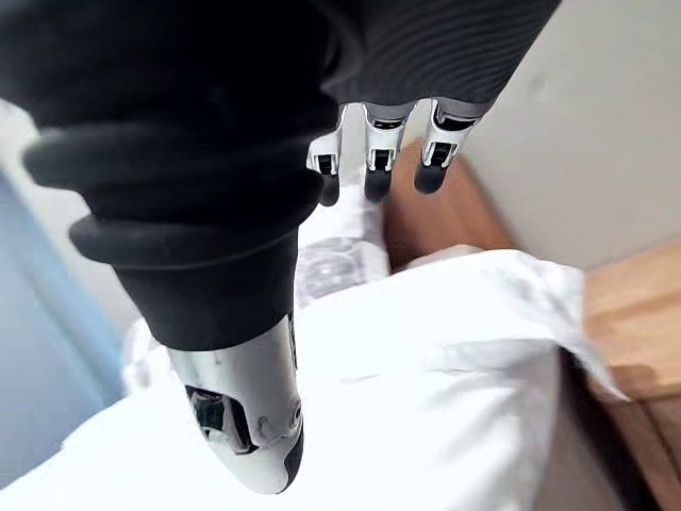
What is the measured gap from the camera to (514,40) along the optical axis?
7.2cm

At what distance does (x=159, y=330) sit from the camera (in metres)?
0.065

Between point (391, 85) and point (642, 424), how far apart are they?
0.496 metres

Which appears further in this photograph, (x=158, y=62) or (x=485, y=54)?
(x=485, y=54)

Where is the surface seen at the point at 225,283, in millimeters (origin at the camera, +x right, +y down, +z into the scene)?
(-20, 3, 60)

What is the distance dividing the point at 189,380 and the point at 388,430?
21.0 centimetres

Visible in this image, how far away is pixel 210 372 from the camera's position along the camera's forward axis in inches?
2.62

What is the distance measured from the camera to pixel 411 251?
801mm

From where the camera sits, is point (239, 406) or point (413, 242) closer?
point (239, 406)

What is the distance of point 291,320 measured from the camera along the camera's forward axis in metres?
0.080

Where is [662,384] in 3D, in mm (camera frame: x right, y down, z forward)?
(371, 131, 353)

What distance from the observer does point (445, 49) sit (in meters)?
0.070

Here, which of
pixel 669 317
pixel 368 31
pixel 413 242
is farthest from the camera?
pixel 413 242

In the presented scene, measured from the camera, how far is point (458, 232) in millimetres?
742

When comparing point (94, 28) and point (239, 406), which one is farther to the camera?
point (239, 406)

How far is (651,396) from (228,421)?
48.4cm

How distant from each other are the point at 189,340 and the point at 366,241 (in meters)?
0.671

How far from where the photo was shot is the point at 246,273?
6.1 centimetres

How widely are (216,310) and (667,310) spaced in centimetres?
63.2

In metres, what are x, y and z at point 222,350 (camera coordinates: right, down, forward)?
(-0.022, 0.017, 0.066)

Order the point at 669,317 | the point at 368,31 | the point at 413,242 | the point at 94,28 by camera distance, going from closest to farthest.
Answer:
the point at 94,28 < the point at 368,31 < the point at 669,317 < the point at 413,242

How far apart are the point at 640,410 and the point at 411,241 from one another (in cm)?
51.7

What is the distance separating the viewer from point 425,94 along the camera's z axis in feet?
0.283
